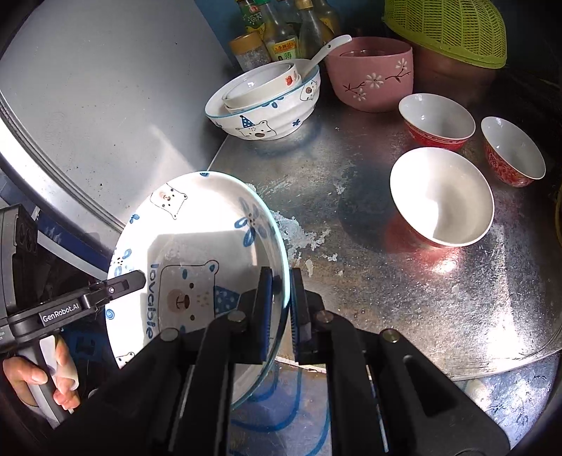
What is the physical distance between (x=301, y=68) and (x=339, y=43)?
0.095 meters

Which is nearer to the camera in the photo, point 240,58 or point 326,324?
point 326,324

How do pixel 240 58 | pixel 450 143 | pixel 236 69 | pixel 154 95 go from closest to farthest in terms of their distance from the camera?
pixel 450 143, pixel 154 95, pixel 240 58, pixel 236 69

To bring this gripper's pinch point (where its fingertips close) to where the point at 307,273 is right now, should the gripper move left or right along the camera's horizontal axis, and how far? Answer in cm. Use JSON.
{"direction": "right", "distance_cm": 2.8}

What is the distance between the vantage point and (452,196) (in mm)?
166

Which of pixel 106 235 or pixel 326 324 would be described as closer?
pixel 326 324

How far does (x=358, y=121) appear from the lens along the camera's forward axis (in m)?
0.295

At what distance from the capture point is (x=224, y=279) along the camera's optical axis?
0.151 meters

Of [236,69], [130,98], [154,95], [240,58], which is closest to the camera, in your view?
[130,98]

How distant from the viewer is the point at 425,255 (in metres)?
0.169

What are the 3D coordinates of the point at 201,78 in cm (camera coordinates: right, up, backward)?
(-16.7, 31.8, -37.4)

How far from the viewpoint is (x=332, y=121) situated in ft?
1.036

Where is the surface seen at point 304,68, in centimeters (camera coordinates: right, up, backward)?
(4.3, 24.9, -28.1)

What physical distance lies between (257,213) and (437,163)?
185 millimetres

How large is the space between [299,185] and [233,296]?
0.171m

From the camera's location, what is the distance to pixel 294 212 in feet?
0.819

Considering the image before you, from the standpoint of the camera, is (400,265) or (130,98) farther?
(130,98)

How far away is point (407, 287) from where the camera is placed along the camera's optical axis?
0.533 ft

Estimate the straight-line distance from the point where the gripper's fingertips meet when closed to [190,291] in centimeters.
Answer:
7.9

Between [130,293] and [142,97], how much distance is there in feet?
1.020

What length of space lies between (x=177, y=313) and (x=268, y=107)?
24.6 centimetres

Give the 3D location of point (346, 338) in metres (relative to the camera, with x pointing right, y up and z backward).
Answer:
(0.024, -0.040, -0.064)

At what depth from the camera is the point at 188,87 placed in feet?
1.152

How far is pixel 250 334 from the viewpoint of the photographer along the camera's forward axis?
0.071 meters

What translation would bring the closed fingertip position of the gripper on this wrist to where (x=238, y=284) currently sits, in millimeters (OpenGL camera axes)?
(-28, -6, -15)

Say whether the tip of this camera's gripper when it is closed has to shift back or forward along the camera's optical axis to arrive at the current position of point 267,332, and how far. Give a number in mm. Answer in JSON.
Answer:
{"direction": "back", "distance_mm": 56}

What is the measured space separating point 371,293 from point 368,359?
0.398ft
